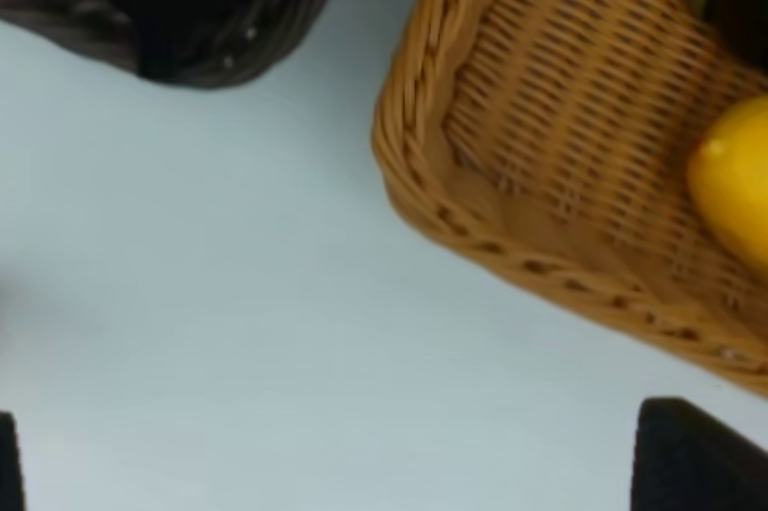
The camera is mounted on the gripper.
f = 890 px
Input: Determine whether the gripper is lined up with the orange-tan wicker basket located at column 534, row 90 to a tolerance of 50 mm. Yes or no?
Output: no
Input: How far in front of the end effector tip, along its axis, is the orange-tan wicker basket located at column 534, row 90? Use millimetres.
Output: Something like 216 mm.
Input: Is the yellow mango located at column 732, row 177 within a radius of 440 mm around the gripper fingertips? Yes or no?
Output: yes
